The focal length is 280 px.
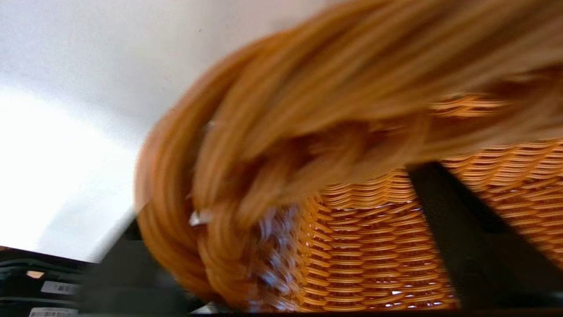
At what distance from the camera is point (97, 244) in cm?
22.1

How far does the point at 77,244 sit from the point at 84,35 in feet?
0.585

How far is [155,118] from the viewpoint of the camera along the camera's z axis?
0.139 m

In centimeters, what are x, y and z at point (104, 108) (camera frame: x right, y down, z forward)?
(-8.4, -2.5, 13.1)

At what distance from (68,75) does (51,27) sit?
0.065ft

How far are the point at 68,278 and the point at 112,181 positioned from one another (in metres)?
0.194

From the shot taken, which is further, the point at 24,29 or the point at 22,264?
the point at 22,264

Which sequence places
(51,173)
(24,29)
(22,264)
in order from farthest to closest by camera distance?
(22,264), (51,173), (24,29)

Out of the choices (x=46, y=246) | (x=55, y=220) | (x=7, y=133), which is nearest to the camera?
(x=7, y=133)

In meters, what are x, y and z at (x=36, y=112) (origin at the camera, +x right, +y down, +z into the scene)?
(-0.114, -0.023, 0.128)

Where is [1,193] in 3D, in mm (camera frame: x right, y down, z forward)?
(-167, 18, 165)

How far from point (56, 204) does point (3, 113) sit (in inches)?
2.90

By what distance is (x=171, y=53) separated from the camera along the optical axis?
11.5 cm

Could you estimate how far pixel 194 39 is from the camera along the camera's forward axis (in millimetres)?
112

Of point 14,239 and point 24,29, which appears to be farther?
point 14,239

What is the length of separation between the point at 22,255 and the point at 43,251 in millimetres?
58

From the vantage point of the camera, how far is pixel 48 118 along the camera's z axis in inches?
5.16

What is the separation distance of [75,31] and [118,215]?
13.0 cm

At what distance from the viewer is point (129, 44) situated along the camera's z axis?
0.363 feet

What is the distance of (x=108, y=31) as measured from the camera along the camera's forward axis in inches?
4.16

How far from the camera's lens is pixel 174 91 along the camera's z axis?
129mm

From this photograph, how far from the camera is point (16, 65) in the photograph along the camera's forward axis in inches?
4.39
